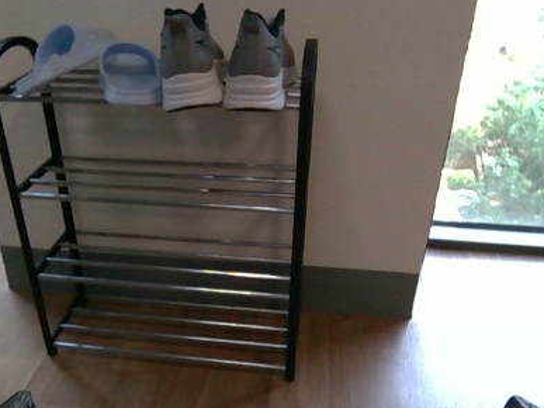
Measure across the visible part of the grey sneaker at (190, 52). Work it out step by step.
Actual span: about 11.7 cm
Endpoints: (187, 13), (196, 104)
Span in pixels = sqrt((196 - 187)^2 + (104 - 13)^2) = 91 px
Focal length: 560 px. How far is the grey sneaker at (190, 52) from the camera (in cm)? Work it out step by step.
Distance = focal length * actual span / span in pixels = 560 * 11.7 / 91 = 72.0 cm
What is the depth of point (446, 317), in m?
1.20
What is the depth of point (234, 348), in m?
1.13
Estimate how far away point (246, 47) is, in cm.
75.6
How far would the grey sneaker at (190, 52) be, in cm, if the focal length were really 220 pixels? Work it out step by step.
Distance = focal length * actual span / span in pixels = 220 * 11.7 / 91 = 28.3 cm
